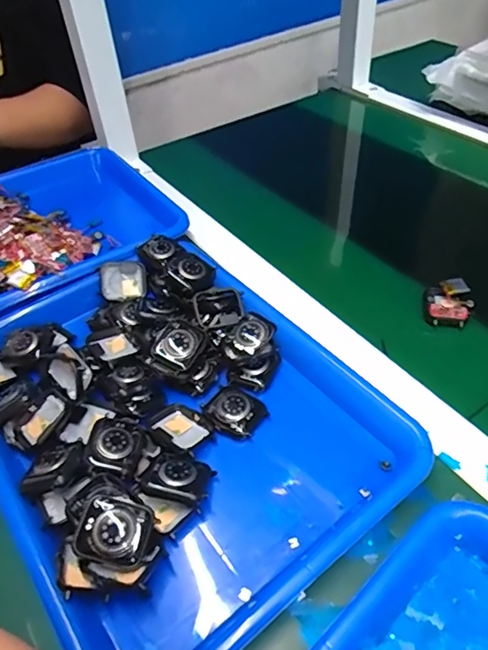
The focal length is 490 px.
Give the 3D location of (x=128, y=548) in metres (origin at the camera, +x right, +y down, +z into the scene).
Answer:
(-0.067, 0.131, 0.288)

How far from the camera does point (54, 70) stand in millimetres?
901

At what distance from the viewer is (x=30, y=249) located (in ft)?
1.582

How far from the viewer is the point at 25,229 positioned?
1.635 feet

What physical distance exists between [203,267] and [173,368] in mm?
113

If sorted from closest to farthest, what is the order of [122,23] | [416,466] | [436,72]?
[416,466], [436,72], [122,23]

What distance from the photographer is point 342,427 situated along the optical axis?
1.215ft

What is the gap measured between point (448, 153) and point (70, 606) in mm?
771

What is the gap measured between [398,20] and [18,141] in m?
1.256

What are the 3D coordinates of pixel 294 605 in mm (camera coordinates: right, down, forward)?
(30, 166, 292)

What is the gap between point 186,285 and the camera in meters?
0.444

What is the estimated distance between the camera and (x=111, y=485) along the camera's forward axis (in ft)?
1.067

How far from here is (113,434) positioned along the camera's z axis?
34.6 cm

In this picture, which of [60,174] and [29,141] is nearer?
[60,174]

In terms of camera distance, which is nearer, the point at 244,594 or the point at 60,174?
the point at 244,594

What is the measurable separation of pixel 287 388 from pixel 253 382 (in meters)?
0.028

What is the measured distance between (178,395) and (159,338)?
0.049 meters

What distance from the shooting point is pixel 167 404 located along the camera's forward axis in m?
0.383

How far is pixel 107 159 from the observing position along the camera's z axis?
25.77 inches

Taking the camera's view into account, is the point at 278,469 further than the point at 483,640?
Yes

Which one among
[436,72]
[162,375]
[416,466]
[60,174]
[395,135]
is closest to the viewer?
[416,466]

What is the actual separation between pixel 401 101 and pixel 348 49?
12.1 cm

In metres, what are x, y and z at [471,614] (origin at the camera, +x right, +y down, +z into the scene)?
(0.127, 0.162, 0.277)
